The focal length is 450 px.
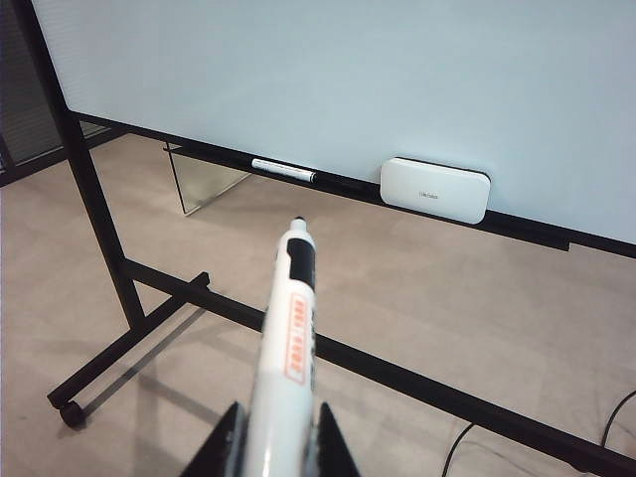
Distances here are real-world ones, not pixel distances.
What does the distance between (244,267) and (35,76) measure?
1.600 metres

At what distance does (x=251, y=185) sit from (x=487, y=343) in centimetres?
130.5

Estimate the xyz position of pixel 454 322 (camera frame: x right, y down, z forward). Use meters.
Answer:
(0.387, 0.253, 1.340)

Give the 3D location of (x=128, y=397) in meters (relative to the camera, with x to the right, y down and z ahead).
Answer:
(-0.500, 0.410, 1.164)

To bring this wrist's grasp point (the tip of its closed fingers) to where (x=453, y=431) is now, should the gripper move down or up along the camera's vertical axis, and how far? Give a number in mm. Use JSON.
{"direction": "down", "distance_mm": 413}

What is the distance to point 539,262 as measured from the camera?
155.8 cm

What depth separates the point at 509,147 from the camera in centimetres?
49.2

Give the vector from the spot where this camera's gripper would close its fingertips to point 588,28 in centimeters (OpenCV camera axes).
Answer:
(24.5, -22.3, 30.8)

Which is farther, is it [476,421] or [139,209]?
[139,209]

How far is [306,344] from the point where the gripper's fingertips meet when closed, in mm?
21

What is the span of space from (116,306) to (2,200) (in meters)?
1.140

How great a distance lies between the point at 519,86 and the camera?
45.7 centimetres

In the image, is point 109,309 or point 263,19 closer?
point 263,19

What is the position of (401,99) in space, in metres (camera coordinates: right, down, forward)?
(0.091, -0.160, 0.527)

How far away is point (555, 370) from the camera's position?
118.2 cm

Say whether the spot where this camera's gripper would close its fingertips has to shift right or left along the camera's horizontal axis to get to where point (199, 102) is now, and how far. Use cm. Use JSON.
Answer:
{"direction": "left", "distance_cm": 18.2}

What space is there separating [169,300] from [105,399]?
302 mm

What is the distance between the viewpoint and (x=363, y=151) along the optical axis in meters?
0.589

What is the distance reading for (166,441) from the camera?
1.056m

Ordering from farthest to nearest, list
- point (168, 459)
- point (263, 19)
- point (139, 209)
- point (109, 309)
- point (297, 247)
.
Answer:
point (139, 209), point (109, 309), point (168, 459), point (263, 19), point (297, 247)

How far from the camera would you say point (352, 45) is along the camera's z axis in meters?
0.525

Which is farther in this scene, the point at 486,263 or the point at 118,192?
the point at 118,192

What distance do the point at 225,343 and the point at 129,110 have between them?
74.0 cm

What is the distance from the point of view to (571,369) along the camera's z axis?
1.183 metres

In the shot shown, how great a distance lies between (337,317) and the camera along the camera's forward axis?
137.7cm

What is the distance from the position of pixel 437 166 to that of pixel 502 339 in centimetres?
91.4

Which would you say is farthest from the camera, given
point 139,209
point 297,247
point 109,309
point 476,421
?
point 139,209
